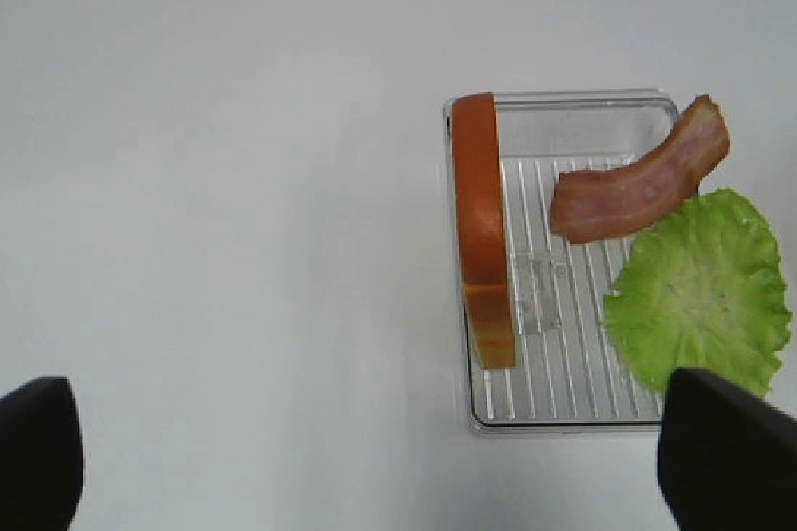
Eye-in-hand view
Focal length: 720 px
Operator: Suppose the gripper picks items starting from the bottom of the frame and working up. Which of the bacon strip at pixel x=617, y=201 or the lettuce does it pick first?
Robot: The lettuce
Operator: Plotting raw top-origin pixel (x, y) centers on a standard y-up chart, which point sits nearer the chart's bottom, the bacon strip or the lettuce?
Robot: The bacon strip
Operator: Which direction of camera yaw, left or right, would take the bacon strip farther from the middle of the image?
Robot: Left
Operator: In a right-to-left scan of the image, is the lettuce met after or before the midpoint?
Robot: Before
